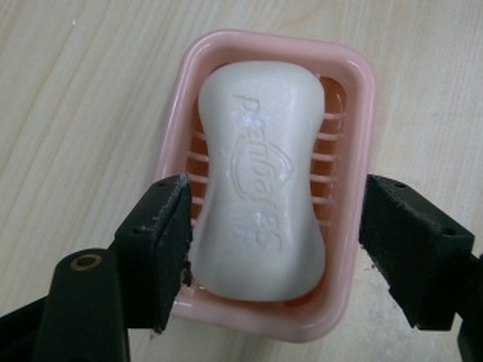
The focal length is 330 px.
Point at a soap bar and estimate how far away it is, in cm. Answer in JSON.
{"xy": [260, 179], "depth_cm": 11.7}
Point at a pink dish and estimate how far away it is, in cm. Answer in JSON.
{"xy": [358, 110], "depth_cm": 13.7}
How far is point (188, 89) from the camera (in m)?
0.146
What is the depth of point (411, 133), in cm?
16.5
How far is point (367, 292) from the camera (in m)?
0.154
